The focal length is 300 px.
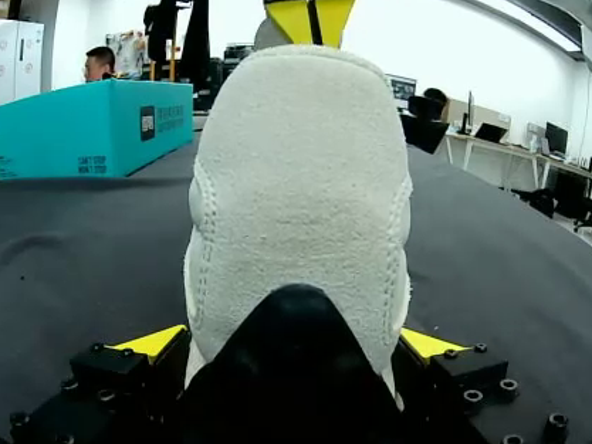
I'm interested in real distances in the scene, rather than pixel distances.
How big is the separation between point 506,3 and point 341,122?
4.180 meters

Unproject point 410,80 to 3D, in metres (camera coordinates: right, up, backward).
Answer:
(1.243, 1.523, -2.804)

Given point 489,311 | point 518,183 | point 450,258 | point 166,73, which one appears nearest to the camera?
point 489,311

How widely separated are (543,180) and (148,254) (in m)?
4.457

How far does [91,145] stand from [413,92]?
321.8 cm

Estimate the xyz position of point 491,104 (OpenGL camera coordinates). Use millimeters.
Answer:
(2454, 1460, -2953)

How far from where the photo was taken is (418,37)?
105.10 inches

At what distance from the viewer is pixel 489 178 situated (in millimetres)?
3450

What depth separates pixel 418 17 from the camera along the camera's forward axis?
8.425 ft

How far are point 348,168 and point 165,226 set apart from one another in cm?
21.5

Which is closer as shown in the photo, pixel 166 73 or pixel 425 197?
pixel 425 197

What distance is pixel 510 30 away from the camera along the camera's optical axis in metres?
2.512

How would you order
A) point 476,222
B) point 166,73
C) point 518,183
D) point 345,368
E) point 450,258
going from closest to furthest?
1. point 345,368
2. point 450,258
3. point 476,222
4. point 166,73
5. point 518,183

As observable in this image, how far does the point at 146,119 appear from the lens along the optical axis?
0.423 m

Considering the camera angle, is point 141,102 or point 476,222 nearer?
point 476,222

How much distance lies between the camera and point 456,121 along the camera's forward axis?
294.2 cm

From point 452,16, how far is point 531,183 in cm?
262.7

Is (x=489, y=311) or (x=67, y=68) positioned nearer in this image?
(x=489, y=311)

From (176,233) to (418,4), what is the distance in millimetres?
3636

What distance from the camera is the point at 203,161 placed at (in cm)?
7.4

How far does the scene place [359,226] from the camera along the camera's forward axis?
0.235 ft

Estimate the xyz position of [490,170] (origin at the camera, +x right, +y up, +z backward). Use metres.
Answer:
(2.627, 0.680, -3.395)

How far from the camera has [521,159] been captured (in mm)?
3214
